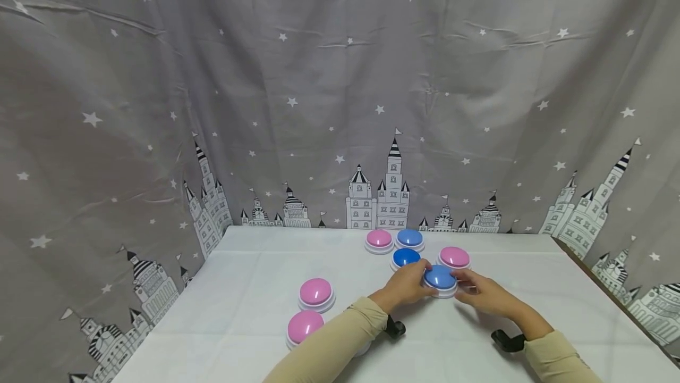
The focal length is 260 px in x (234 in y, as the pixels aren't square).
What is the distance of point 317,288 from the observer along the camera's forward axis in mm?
591

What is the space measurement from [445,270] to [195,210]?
65.4cm

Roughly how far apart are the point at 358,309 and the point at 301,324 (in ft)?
0.456

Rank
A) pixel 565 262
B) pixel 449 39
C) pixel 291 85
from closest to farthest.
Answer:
pixel 449 39
pixel 291 85
pixel 565 262

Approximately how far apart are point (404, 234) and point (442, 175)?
21.5 centimetres

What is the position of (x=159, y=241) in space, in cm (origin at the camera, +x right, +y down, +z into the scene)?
(-40.7, 11.7, 54.5)

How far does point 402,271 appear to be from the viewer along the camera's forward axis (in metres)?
0.563

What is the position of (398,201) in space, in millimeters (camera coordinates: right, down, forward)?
(142, 34, 767)

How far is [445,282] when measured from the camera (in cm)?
61.3

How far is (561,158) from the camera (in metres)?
0.637

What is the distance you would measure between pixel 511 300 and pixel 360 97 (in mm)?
575

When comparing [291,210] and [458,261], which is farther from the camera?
[291,210]

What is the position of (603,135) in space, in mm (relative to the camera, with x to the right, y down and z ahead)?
(603, -150, 612)

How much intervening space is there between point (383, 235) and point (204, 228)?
0.504 meters

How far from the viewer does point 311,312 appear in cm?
52.6

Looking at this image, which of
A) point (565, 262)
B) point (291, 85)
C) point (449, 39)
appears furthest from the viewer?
point (565, 262)

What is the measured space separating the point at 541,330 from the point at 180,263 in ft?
2.488

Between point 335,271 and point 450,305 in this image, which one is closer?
point 450,305

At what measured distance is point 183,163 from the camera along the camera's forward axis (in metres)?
0.615

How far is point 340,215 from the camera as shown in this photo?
801 mm

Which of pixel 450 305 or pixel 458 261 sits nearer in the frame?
pixel 450 305

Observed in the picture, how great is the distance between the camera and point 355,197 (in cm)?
76.8

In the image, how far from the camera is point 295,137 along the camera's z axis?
66.8 centimetres
